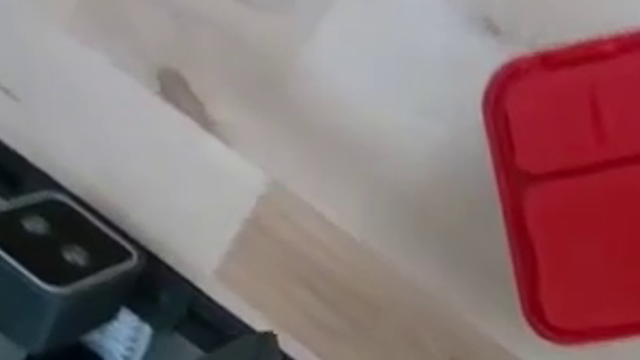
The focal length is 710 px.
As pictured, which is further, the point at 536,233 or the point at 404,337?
the point at 404,337

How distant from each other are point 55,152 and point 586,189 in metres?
0.21

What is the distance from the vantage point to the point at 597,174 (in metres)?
0.14

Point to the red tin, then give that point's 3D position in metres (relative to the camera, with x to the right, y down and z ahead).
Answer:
(608, 185), at (0.061, 0.001, 0.141)

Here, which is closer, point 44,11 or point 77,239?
point 77,239

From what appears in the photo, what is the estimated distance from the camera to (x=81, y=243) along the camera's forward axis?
0.849 feet

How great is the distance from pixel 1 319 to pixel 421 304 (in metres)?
0.14

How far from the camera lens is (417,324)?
0.25m

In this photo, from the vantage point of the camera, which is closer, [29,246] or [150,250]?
[29,246]

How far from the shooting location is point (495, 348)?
0.776 feet

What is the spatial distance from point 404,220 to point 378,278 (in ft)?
0.08

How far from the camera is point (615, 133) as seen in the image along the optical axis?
5.50 inches

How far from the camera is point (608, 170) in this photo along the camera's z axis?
14.1 centimetres

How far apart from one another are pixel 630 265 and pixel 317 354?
14.5 centimetres

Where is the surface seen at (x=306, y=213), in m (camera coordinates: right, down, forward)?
(-0.004, 0.012, 0.256)

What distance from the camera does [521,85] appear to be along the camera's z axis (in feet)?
0.48

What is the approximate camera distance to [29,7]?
28.7 cm

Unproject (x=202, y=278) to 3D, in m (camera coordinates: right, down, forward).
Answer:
(-0.043, 0.038, 0.275)
